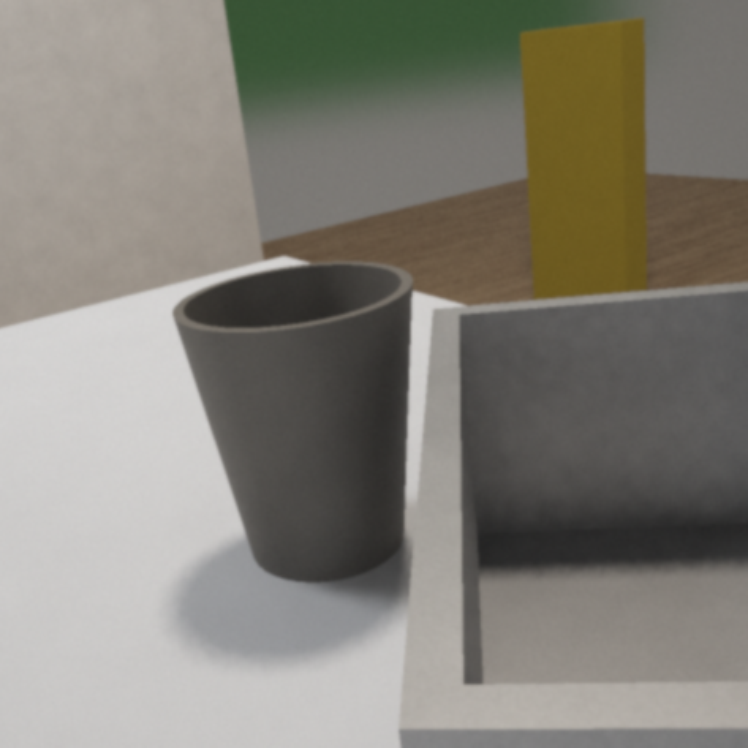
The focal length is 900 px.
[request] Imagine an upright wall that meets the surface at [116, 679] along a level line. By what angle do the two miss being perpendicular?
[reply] 0 degrees.
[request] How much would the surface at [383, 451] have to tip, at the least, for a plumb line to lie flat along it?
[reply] 7 degrees.
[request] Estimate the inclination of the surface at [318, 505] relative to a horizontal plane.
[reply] 83 degrees.
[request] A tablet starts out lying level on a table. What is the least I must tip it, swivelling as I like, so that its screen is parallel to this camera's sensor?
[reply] 70 degrees.
